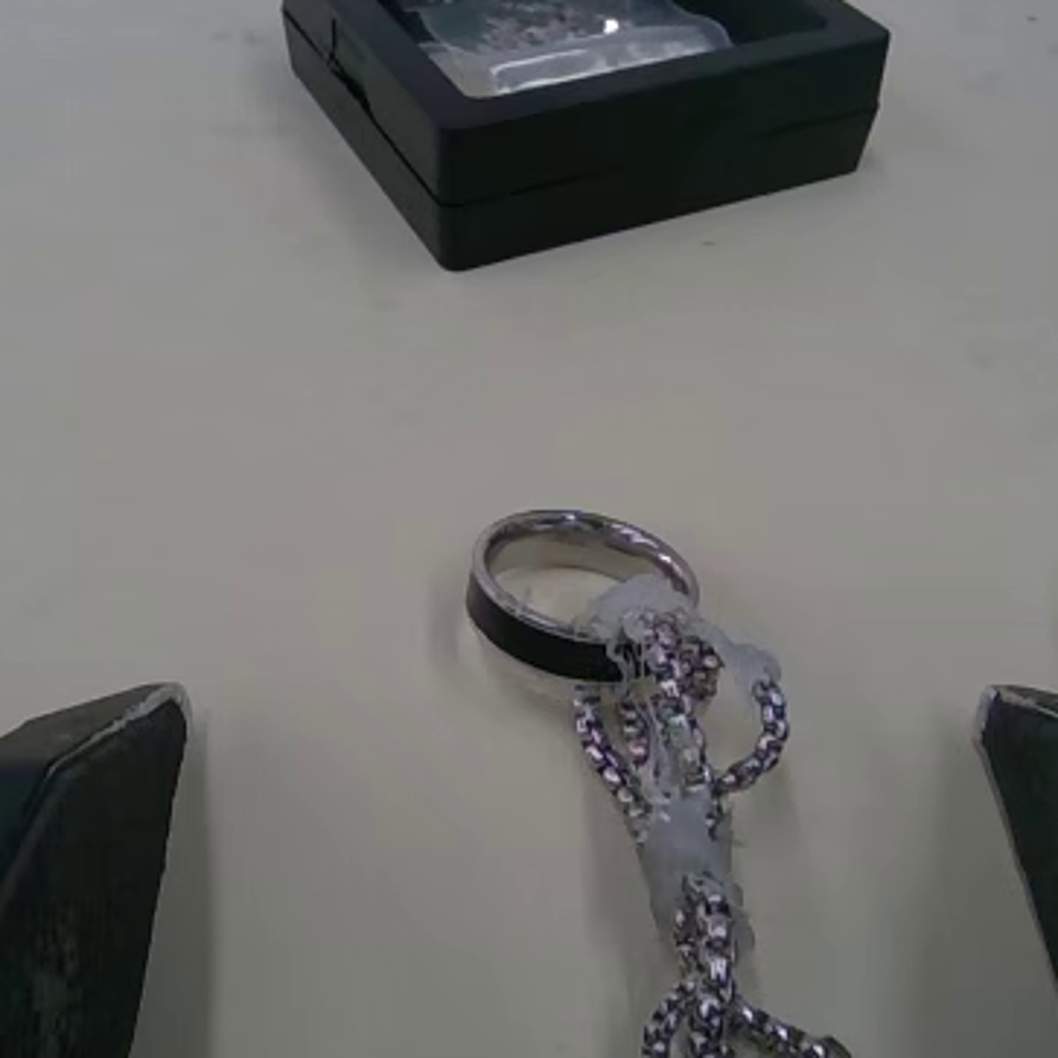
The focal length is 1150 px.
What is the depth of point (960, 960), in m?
0.09
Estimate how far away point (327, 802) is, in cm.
9.9
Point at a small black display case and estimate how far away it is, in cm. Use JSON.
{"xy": [529, 170], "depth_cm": 14.9}
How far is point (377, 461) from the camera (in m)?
0.13
